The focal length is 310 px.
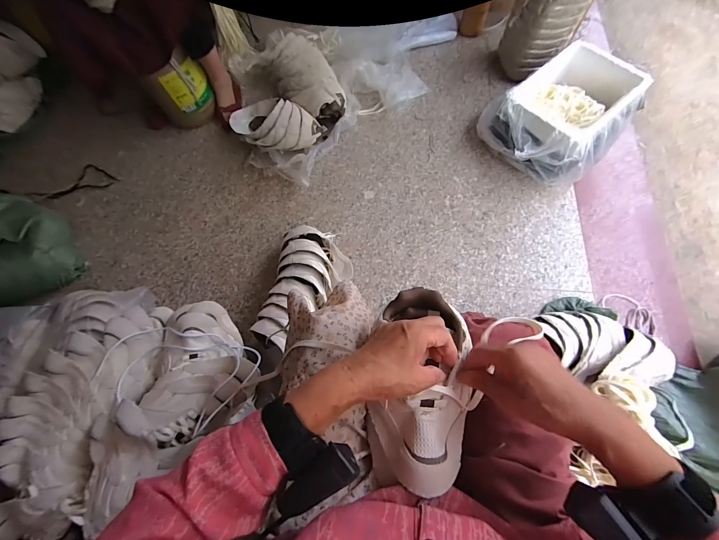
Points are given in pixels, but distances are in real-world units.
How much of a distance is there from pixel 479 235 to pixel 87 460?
99.7 cm

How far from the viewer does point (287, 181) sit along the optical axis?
102.3 cm

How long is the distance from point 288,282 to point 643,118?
51.72 inches

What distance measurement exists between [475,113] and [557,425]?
3.534 ft

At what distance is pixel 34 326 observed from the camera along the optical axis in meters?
0.70

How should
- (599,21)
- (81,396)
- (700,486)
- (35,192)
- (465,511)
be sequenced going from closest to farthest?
(700,486)
(465,511)
(81,396)
(35,192)
(599,21)

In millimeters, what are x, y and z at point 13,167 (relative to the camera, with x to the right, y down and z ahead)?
(-1235, -366, 1099)

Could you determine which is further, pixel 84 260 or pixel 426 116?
pixel 426 116

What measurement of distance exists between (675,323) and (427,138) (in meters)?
0.86

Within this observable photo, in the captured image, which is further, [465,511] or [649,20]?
[649,20]

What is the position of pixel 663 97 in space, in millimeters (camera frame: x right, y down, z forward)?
(1078, -611, 1088)

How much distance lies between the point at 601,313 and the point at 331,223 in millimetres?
738

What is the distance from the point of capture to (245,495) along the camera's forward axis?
0.804 feet

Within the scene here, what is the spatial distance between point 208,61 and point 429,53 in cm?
81.2

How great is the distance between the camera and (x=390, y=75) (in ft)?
3.49

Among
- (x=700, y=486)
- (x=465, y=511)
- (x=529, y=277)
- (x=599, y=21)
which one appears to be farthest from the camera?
(x=599, y=21)

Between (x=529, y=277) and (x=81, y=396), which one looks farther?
(x=529, y=277)

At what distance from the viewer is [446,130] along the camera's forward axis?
105.8 cm

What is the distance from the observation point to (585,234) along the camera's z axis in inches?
35.01

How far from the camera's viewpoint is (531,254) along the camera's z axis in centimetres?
87.5

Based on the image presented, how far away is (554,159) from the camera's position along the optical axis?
33.26 inches

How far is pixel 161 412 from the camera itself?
1.696 feet

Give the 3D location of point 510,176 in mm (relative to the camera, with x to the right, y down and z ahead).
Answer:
(478, -294, 968)
